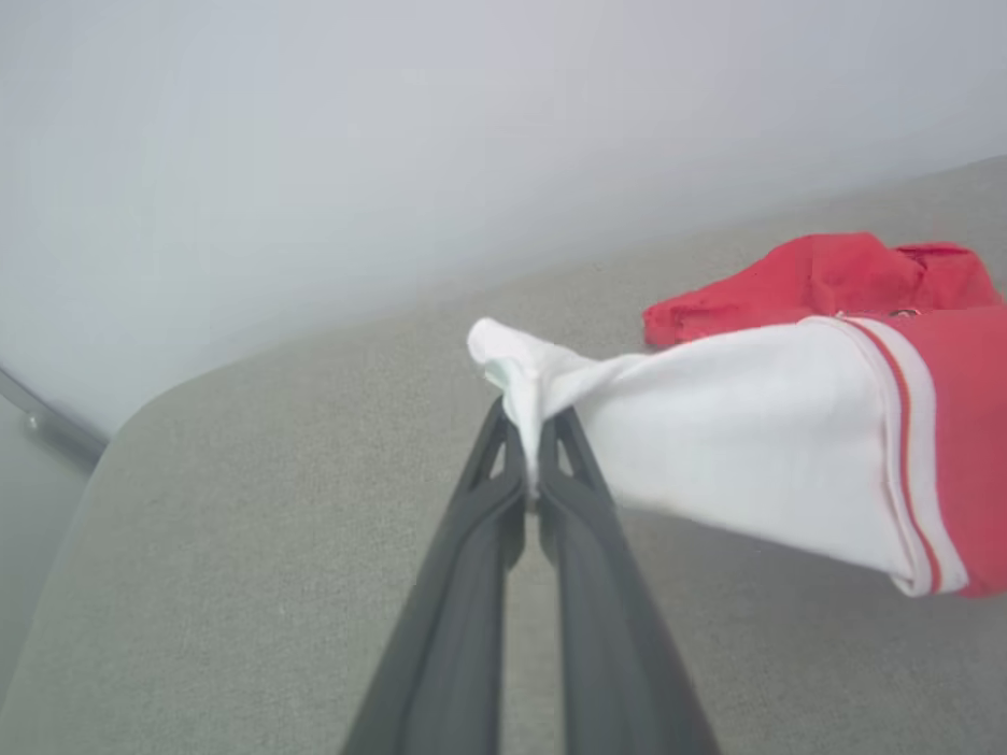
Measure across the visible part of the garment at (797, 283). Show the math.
Physical size ≈ 23.3 cm
Endpoints: (663, 301), (979, 259)
Apparent size = √((979 - 663)² + (301 - 259)²) = 319 px
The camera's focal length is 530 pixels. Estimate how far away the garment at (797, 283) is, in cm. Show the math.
Depth = focal length · physical size / apparent size = 530 · 23.3 / 319 = 38.7 cm
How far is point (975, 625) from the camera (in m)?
0.251
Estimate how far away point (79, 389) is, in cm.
67.6
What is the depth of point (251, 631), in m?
0.303
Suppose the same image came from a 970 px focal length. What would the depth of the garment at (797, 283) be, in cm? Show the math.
Depth = focal length · physical size / apparent size = 970 · 23.3 / 319 = 70.8 cm
